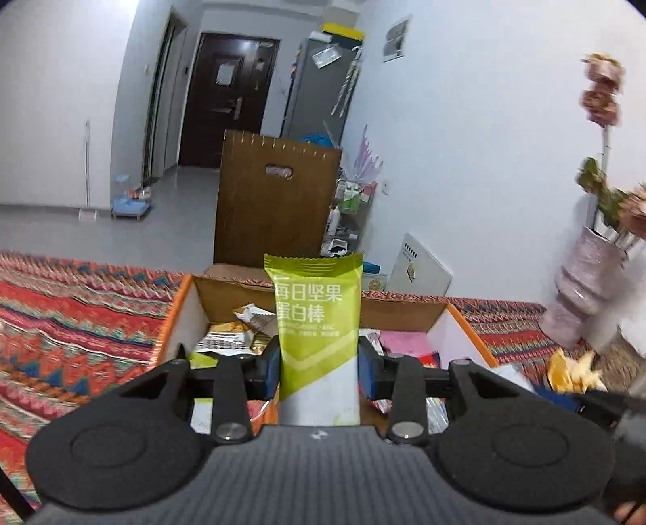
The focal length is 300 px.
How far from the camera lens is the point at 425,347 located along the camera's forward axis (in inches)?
14.25

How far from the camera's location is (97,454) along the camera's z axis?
39 millimetres

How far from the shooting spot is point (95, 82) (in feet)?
4.919

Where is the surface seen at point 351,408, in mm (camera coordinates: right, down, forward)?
(13, 61, 122)

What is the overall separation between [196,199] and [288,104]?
4.314 feet

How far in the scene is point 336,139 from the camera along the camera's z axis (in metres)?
2.617

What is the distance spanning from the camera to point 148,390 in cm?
7.7

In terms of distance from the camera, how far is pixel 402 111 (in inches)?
59.57

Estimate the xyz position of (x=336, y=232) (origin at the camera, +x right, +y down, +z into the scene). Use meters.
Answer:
(0.100, -0.239, 1.957)

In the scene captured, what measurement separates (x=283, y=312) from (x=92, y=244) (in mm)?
2218

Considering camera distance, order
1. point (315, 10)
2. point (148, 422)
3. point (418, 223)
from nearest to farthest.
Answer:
point (148, 422), point (418, 223), point (315, 10)

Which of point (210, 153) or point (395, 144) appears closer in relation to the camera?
point (395, 144)

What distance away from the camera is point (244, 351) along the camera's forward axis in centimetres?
26.4

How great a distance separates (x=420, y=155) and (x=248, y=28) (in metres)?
3.618

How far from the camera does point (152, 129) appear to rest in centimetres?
271.0

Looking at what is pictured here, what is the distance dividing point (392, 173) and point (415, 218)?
0.400 m

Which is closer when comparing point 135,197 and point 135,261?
point 135,261

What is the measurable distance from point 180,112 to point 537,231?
170.81 inches

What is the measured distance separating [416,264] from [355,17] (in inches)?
117.58

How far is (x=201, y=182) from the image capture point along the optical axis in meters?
3.402

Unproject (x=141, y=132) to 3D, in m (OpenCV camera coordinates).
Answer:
(-1.792, -1.365, 2.408)

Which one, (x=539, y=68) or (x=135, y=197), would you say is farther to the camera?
(x=135, y=197)

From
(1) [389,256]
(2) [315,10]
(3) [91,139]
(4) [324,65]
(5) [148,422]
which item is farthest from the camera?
(2) [315,10]
